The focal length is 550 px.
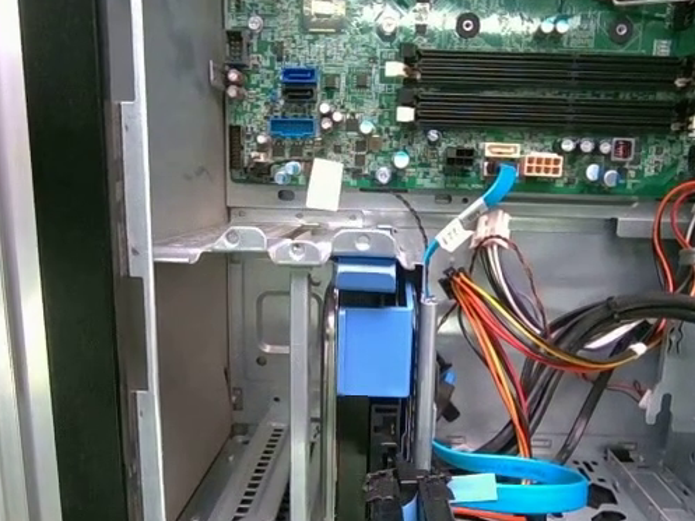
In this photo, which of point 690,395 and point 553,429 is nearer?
point 690,395

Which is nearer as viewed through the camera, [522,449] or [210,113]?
[522,449]

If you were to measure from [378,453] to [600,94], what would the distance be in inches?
8.46

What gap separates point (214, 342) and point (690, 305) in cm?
22.8

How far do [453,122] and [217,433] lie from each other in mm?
203

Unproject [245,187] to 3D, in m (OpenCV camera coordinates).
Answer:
(-0.055, -0.039, 0.304)

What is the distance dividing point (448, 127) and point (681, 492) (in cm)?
22.9

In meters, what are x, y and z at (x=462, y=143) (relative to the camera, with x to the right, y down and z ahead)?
(0.059, -0.060, 0.285)

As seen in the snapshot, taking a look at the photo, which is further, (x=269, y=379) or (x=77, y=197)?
(x=269, y=379)

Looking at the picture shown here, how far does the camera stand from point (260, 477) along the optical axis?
25.7 cm

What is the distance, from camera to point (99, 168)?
0.462 feet

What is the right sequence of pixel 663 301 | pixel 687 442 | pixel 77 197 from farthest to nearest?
1. pixel 687 442
2. pixel 663 301
3. pixel 77 197

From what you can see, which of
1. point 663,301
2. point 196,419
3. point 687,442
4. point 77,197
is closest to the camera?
point 77,197

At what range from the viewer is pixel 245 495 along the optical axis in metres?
0.24

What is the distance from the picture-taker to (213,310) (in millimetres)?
293

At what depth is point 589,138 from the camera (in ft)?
0.91

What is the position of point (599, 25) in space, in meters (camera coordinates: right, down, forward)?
(0.125, -0.117, 0.275)

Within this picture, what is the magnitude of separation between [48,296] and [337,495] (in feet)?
0.34

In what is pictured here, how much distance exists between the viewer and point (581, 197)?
29.2 centimetres

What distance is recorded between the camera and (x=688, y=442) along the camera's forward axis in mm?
283

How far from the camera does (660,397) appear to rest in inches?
10.04

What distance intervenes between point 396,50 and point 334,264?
0.546 feet

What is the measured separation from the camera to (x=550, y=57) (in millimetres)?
275
